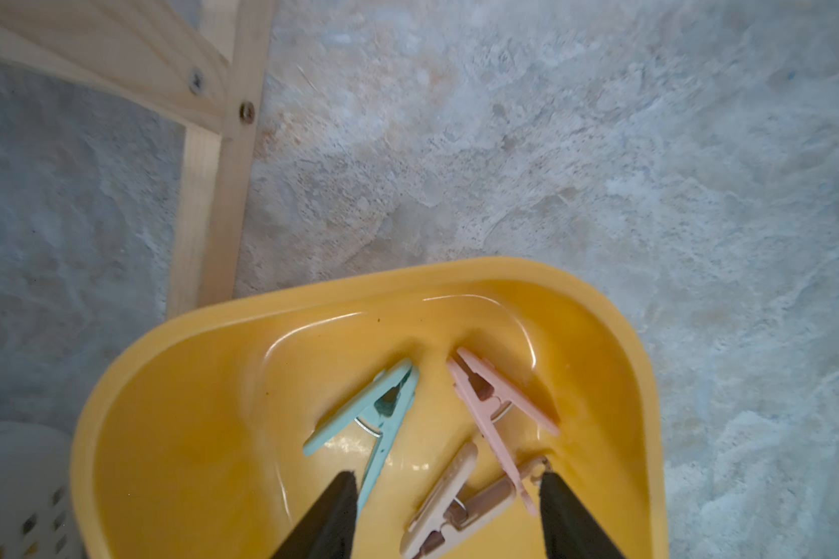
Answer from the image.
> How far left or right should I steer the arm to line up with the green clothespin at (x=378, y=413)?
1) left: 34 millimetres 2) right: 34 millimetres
1
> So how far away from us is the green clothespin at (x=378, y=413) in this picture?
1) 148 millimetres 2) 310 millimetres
1
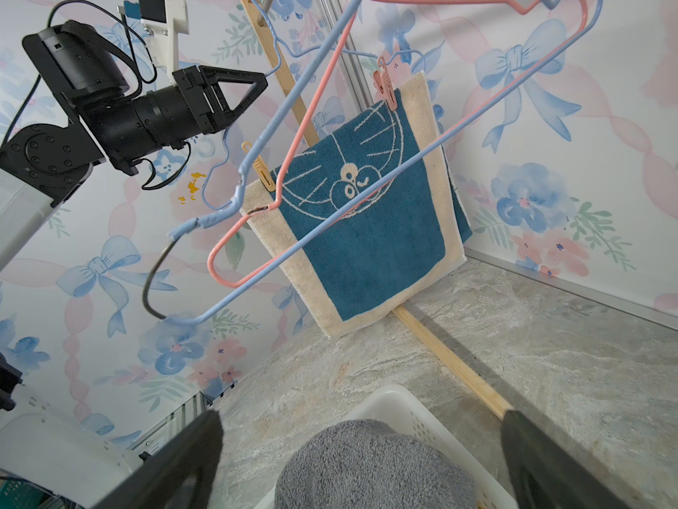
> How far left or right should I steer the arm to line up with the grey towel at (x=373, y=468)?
right: 6 millimetres
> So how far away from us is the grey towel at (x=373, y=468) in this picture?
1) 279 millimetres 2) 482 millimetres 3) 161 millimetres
1
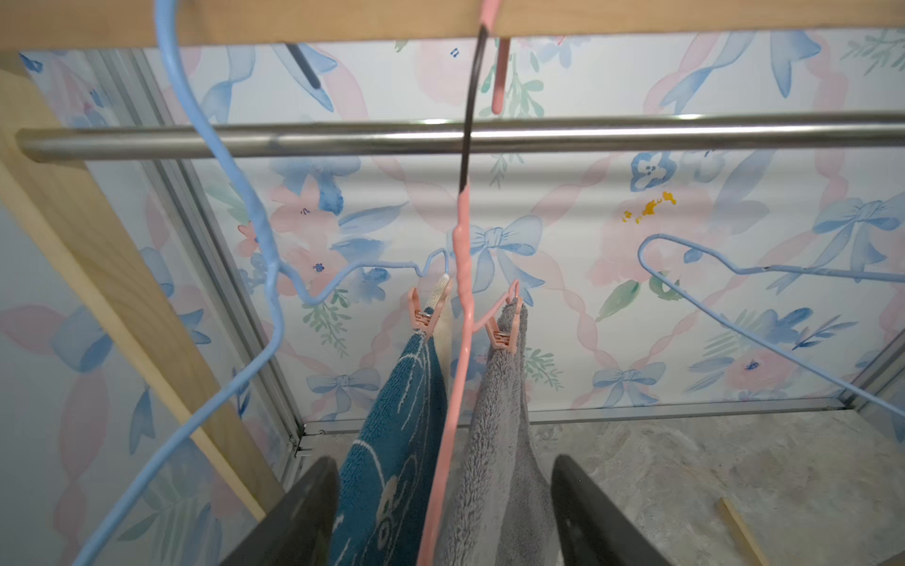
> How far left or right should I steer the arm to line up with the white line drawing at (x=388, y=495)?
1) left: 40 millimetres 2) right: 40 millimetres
1
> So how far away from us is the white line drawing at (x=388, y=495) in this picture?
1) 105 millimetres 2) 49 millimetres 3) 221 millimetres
3
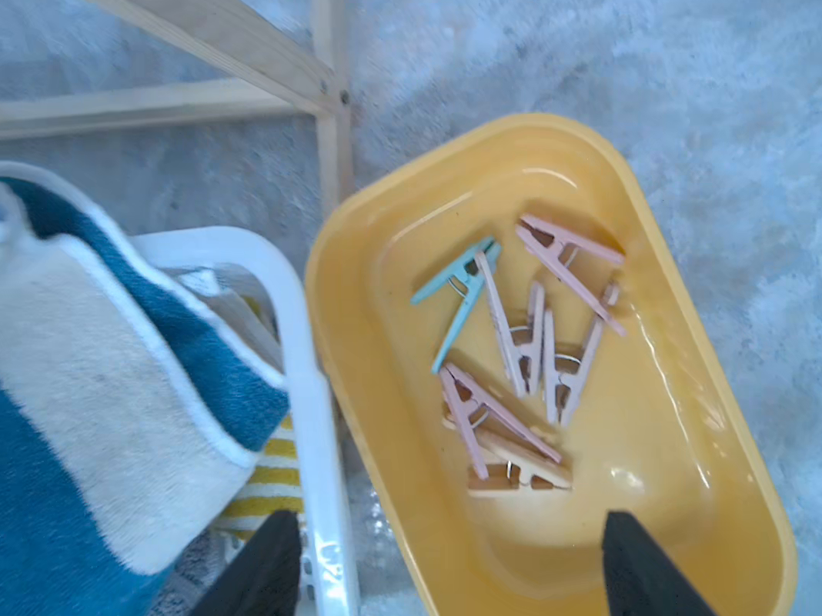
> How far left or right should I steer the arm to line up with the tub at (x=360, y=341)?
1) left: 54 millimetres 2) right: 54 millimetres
1
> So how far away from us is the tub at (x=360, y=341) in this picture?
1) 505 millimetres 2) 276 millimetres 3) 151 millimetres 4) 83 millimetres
2
